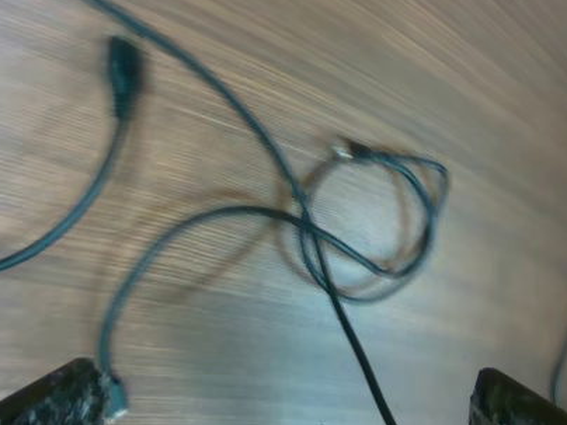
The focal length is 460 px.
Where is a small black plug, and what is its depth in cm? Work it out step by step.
Location: (125, 55)
Edge pixels: (122, 118), (126, 40)
Span in the image = sqrt((126 - 122)^2 + (118 - 40)^2) = 78 px
Actual span: about 4.3 cm
Depth = focal length * actual span / span in the image = 460 * 4.3 / 78 = 25.4 cm
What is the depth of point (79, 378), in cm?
8.5
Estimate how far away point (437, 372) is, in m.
0.443
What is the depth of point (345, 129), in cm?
33.2
